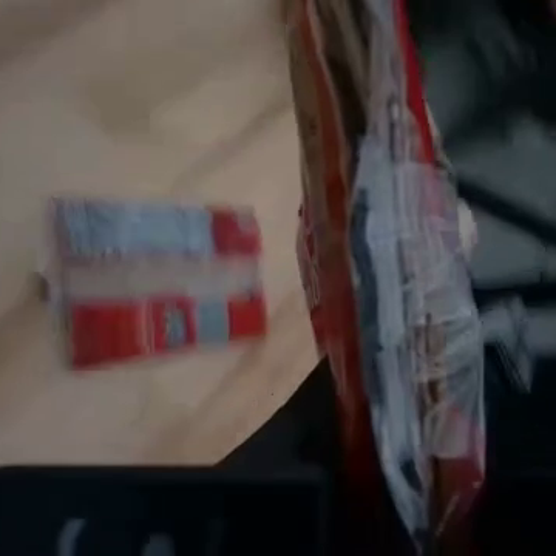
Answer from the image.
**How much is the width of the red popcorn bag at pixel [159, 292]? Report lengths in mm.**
103mm

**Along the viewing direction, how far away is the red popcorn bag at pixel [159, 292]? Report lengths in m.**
0.339m

